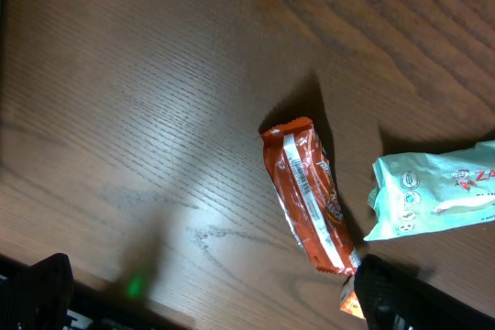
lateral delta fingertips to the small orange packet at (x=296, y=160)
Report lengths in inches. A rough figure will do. It's 3 inches right.
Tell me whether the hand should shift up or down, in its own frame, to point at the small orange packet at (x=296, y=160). Shift down.
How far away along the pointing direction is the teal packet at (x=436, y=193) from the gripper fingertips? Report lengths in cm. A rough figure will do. Still 11 centimeters.
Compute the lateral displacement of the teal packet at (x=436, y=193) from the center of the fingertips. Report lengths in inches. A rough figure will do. Around 6 inches right.
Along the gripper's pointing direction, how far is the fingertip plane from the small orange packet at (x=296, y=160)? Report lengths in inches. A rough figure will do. Approximately 6 inches.
